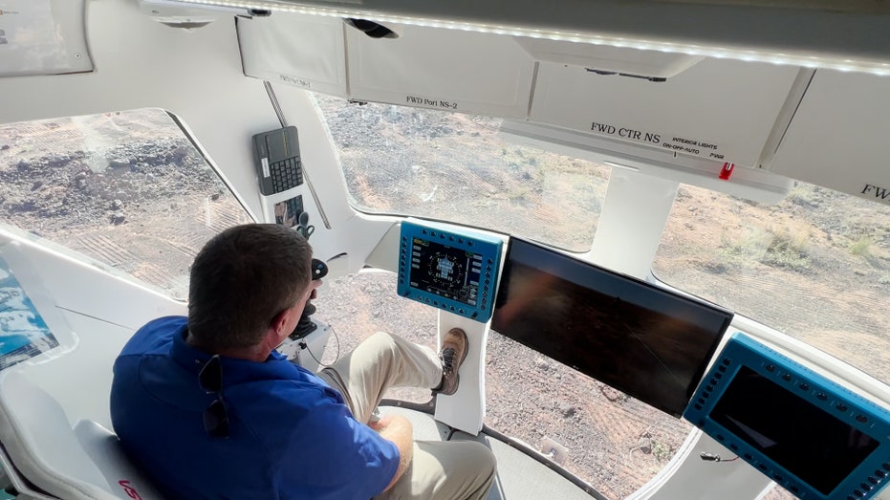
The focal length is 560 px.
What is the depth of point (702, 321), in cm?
106.4
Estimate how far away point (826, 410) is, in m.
0.941
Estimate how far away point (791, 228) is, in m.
1.249
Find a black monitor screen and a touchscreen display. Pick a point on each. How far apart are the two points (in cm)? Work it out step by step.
Black monitor screen: at (608, 324), depth ≈ 119.5 cm
Touchscreen display: at (791, 430), depth ≈ 100.2 cm
Offset in the image plane ≈ 31.8 cm
Depth offset = 119.5 - 100.2 = 19.3 cm
Distance = √(offset in the image plane² + depth offset²) = √(31.8² + 19.3²) = 37.2 cm
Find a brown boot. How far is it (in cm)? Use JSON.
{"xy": [451, 360], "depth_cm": 166.5}
